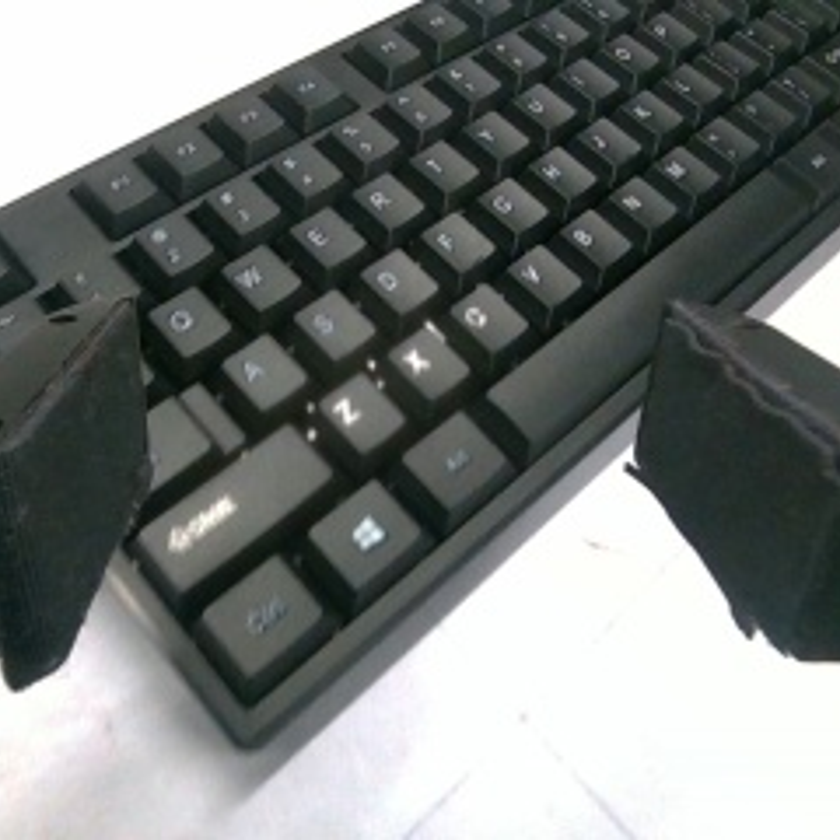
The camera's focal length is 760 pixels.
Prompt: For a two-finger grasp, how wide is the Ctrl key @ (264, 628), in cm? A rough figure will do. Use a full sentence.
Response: The Ctrl key @ (264, 628) has a width of 2 cm.

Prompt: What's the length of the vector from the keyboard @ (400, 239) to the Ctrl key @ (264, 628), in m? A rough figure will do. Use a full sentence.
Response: The estimated distance from the Ctrl key @ (264, 628) to the keyboard @ (400, 239) is 0.09 m.

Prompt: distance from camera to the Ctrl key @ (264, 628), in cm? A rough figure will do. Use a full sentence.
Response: The Ctrl key @ (264, 628) lies at roughly 13 cm from the camera.

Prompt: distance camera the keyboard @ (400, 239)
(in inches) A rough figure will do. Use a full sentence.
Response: In this image, the depth of the keyboard @ (400, 239) is roughly 7 in.

